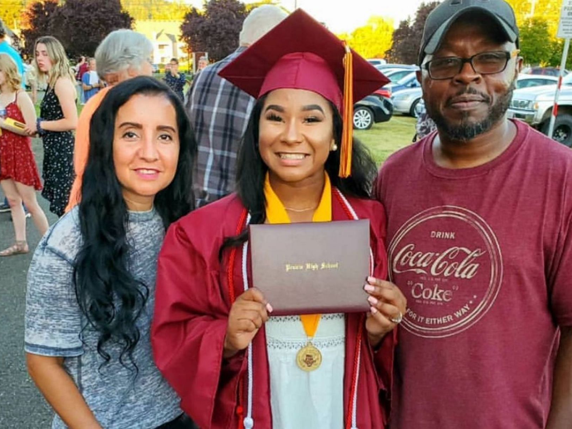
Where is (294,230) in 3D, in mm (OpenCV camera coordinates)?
(23, 44, 1447)

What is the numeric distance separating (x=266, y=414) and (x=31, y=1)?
2259 inches

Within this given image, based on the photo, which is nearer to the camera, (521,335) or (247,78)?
(521,335)

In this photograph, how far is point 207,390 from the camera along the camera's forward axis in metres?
1.50

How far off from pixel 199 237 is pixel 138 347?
1.28 ft

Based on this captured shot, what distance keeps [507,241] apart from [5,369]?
10.5ft

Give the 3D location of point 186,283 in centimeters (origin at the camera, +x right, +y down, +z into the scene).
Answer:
(-30, 21, 155)

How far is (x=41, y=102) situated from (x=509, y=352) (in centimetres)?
443

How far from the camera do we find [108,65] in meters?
3.59

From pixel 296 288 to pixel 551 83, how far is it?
16.9 metres

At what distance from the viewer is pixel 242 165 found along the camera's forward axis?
1850 mm

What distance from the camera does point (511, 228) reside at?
1.44m

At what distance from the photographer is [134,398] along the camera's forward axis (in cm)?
159

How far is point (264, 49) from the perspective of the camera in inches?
69.0

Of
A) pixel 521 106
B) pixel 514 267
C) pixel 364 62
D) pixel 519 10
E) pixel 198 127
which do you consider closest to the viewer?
pixel 514 267

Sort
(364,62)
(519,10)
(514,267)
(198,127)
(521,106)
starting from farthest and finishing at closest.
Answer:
(519,10) > (521,106) > (198,127) > (364,62) > (514,267)

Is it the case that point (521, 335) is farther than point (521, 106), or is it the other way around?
point (521, 106)

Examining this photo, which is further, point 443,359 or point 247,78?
point 247,78

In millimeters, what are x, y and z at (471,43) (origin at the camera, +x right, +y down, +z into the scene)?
(550, -504, 1533)

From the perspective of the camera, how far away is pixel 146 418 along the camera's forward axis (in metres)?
1.61

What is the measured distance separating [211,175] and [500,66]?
2122mm

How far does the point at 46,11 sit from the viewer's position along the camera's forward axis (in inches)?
1494

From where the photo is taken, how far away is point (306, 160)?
1676 millimetres
